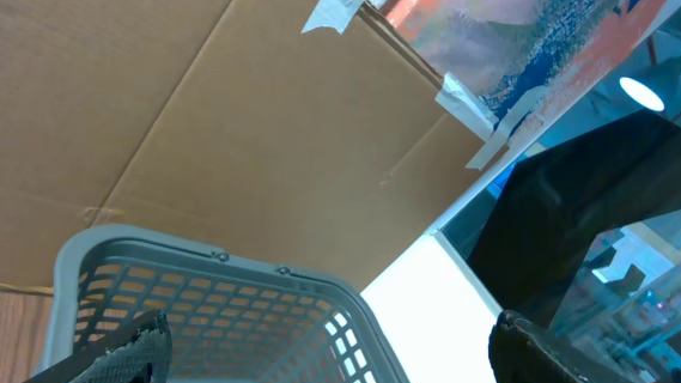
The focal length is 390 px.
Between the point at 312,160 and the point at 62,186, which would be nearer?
the point at 62,186

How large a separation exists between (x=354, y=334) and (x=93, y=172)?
0.42 metres

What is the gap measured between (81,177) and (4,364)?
0.808 feet

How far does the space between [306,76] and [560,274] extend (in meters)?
0.57

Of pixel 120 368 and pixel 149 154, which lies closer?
pixel 120 368

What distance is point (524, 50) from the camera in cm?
63.8

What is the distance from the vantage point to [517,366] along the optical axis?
0.08 metres

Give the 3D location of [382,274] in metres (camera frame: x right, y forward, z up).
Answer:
(0.097, 0.913, -0.195)

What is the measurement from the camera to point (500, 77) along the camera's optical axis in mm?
653

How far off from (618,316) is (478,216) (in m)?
0.30

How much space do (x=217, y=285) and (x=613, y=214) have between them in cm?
66.7

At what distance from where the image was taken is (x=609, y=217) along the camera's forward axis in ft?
2.26

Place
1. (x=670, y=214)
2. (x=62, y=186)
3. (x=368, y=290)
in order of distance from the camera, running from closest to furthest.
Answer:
(x=62, y=186) < (x=670, y=214) < (x=368, y=290)

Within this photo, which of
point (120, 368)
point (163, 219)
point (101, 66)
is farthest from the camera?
point (163, 219)

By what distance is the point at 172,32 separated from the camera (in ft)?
1.33

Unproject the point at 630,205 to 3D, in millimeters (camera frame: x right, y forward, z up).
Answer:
(496, 675, -24)

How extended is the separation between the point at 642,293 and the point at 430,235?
37.8 centimetres

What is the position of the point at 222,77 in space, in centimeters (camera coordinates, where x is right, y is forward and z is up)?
(-14.1, 45.8, 13.6)

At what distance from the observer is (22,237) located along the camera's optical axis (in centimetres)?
48.3

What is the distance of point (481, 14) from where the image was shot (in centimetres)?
55.9

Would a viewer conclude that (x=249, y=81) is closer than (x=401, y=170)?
Yes

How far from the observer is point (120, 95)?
0.42 m

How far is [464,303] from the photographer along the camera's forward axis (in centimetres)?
77.2
